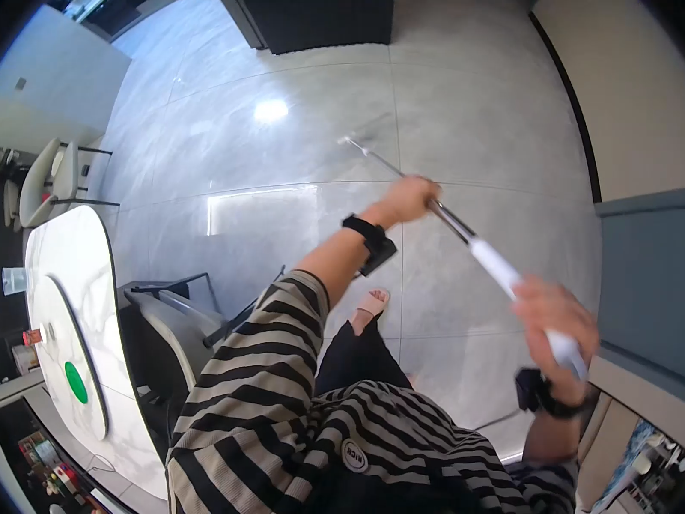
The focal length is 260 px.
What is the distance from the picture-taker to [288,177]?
1.212 meters

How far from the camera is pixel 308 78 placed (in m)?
1.204

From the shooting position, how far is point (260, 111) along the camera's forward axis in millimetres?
1232

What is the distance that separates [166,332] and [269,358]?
511mm

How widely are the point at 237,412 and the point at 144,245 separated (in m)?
1.647

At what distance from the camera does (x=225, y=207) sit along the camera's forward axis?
49.44 inches

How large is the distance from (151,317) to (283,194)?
83.8cm

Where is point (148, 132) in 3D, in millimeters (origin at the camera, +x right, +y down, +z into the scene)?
(-1299, -863, 1267)

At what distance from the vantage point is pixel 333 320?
1233mm

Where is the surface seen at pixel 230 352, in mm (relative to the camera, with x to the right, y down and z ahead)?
(-103, 85, 213)

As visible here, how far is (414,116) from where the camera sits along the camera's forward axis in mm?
1154

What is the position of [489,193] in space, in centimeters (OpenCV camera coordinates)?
(74.1, -33.4, 115.9)

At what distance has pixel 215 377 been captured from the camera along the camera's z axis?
0.625 feet

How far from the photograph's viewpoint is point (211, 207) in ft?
4.137

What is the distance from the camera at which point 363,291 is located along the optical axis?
47.12 inches

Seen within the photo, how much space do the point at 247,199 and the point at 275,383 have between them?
1.202 m

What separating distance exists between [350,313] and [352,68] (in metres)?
1.301

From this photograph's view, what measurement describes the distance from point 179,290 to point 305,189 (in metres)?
0.877
